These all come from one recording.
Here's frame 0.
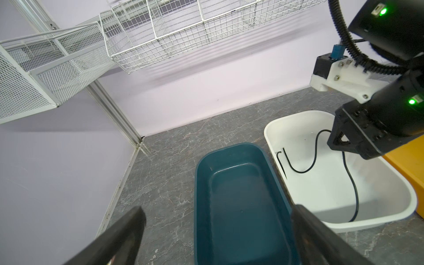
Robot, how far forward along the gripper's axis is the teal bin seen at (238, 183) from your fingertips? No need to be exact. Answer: 8 inches
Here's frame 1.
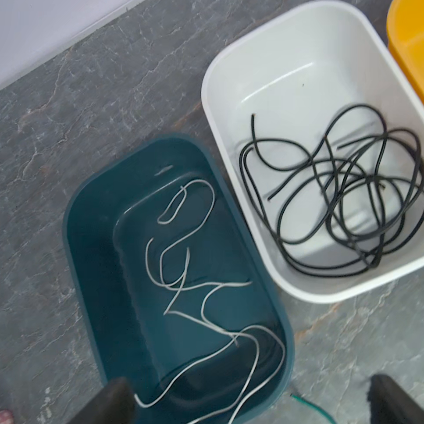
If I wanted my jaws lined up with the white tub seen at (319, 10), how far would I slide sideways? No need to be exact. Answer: right: 3 inches
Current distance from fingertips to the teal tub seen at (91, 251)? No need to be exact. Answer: 11 inches
